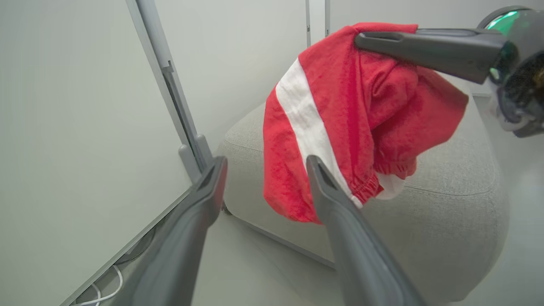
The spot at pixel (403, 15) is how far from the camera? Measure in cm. Roughly 114.0 cm.
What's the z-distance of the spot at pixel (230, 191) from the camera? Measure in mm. Roughly 526 mm.
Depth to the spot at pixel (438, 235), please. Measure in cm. Roughly 28.0 cm.
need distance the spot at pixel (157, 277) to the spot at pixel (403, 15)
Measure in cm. Roughly 153.8 cm.
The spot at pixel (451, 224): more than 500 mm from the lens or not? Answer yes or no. No.
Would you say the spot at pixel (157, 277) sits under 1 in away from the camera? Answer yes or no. No.
